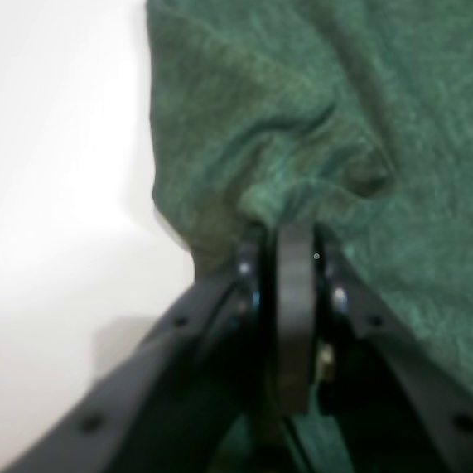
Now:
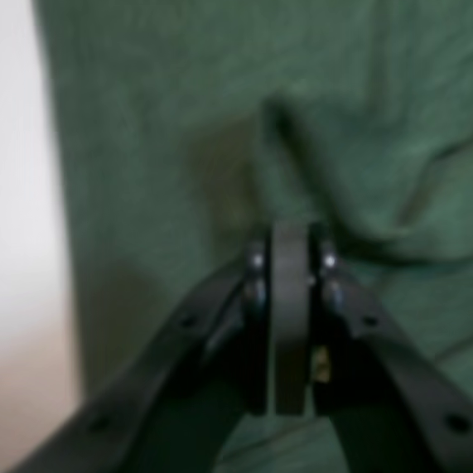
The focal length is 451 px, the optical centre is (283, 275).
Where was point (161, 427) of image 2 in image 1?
on the gripper
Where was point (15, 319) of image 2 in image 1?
out of view
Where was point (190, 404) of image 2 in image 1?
on the gripper
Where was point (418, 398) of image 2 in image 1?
on the gripper
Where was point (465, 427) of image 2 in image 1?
on the gripper
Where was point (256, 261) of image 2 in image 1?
on the gripper
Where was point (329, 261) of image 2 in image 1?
on the gripper
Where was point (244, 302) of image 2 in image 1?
on the gripper
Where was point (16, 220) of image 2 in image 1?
out of view
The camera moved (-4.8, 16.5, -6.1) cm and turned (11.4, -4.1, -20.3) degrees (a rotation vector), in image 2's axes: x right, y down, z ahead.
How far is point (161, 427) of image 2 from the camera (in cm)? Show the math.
Same point in image 1: it moves with the camera, so can't triangulate
Depth: about 6.6 cm
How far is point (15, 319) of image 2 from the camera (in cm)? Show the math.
Same point in image 1: out of view, so can't triangulate
Depth: about 17.6 cm
